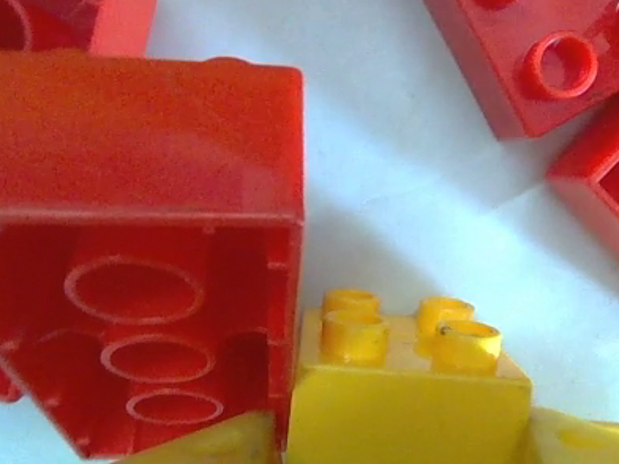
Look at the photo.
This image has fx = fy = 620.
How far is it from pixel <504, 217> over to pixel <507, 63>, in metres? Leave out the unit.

0.031

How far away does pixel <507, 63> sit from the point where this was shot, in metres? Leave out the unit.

0.086

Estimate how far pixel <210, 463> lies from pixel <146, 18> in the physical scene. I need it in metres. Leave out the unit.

0.067

